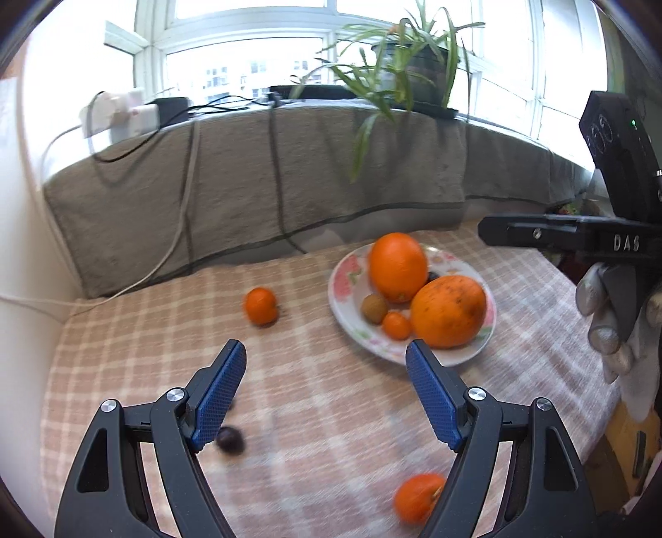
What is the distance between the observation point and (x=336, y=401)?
0.192m

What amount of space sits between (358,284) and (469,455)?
234mm

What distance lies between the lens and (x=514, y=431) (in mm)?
52

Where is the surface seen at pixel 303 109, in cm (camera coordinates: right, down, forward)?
(-2.7, -19.6, 25.4)

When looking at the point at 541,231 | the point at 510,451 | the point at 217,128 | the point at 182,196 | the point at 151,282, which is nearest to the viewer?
the point at 541,231

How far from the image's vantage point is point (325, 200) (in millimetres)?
338

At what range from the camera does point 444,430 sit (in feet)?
0.212

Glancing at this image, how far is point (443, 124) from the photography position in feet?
1.013

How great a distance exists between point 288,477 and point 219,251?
0.286 m

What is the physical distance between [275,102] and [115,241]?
0.278m

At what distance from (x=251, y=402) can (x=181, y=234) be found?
0.231m

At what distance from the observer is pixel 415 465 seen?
0.468 ft

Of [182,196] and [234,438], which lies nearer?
[234,438]

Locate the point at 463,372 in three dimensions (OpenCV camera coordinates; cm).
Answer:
(13.1, 9.3, 20.5)

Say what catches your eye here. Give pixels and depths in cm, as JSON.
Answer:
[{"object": "dark cherry", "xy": [230, 440], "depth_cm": 15.0}, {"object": "grey cloth-covered sill", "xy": [265, 178], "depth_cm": 29.2}, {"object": "small tangerine", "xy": [396, 325], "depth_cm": 22.6}, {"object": "floral plate", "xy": [344, 282], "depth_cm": 26.6}]

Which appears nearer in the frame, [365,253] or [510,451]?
[510,451]

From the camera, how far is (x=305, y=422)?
177mm

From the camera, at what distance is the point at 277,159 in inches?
11.12
